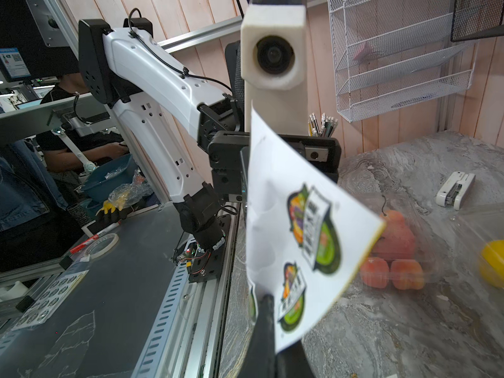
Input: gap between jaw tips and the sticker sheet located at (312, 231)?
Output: 5.2 centimetres.
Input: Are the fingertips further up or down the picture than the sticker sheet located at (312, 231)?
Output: Down.
